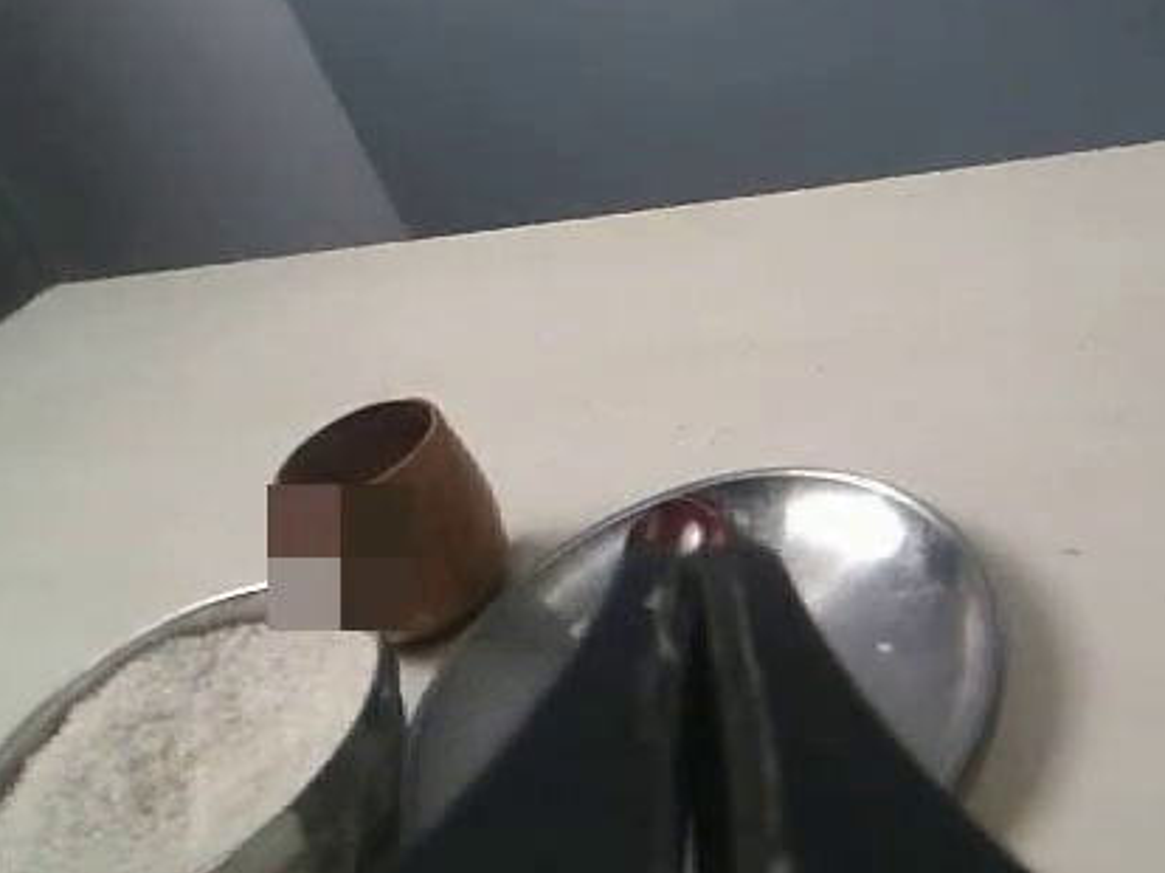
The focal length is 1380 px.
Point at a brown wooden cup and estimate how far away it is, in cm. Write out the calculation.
Position in the image: (386, 499)
Opposite edges: (326, 425), (431, 634)
Apparent size = √((431 − 326)² + (634 − 425)²) = 234 px
Real size ≈ 9.3 cm
Distance from the camera = focal length × real size ÷ apparent size = 1380 × 9.3 ÷ 234 = 54.8 cm
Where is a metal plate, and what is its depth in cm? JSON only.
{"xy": [893, 584], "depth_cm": 46.8}
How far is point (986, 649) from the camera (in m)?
0.423
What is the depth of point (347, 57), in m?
1.176
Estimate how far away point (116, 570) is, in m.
0.682
